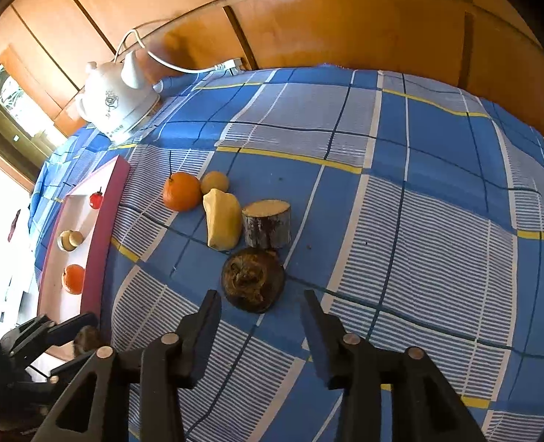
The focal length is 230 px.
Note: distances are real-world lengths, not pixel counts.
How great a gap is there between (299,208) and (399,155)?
0.372ft

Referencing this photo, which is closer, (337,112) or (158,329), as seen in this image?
(158,329)

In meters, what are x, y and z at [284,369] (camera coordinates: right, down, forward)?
(0.010, 0.100, 0.129)

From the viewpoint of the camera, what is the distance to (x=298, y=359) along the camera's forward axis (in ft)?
0.431

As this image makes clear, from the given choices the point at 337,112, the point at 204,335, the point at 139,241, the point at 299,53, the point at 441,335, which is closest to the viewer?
the point at 204,335

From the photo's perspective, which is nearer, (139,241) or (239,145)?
(139,241)

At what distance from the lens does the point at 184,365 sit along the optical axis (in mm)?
59

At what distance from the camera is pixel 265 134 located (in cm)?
24.6

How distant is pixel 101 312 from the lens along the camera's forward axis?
18.3 centimetres

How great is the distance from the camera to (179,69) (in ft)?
1.055

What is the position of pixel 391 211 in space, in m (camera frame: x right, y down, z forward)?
(0.098, -0.009, 0.166)

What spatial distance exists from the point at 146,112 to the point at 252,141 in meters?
0.291

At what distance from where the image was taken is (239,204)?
0.616 ft

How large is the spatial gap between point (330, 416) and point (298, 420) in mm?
22

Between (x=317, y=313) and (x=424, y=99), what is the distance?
300 millimetres

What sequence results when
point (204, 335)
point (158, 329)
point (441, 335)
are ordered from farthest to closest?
1. point (158, 329)
2. point (441, 335)
3. point (204, 335)

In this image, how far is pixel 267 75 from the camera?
32.1 centimetres

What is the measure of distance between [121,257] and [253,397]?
184mm

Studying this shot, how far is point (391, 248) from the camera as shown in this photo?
5.98 inches

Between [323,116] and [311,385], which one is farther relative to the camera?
[323,116]

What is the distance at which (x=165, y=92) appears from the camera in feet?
1.417

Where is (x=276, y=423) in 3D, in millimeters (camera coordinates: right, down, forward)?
(5, 138, 108)

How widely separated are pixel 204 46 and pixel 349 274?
0.482m
